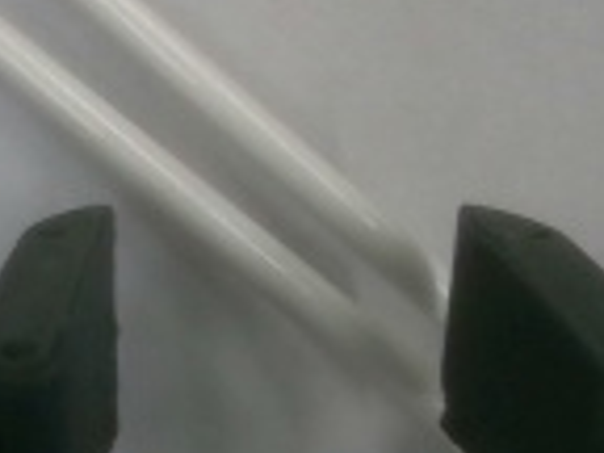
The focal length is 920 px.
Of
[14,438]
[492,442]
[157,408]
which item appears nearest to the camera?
[14,438]

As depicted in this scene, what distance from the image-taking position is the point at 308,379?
12.8cm

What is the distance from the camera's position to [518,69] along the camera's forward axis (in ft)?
0.443

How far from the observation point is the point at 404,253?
0.431ft

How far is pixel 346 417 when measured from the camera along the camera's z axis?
0.426 ft

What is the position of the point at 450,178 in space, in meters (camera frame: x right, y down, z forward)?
(0.021, -0.007, 0.133)

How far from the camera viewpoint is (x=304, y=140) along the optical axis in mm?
126

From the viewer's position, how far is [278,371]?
12.7 centimetres

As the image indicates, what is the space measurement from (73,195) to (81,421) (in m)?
0.048

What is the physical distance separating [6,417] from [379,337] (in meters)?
0.072

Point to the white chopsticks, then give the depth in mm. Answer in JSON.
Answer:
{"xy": [2, 27], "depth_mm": 113}

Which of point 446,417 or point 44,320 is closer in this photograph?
point 44,320

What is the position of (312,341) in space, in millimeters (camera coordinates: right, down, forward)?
(1, 16, 128)

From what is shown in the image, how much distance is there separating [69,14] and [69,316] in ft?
0.180

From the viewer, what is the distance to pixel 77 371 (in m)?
0.075

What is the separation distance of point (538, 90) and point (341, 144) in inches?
1.22

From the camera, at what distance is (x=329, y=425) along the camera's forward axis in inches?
5.09

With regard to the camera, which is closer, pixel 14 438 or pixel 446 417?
pixel 14 438
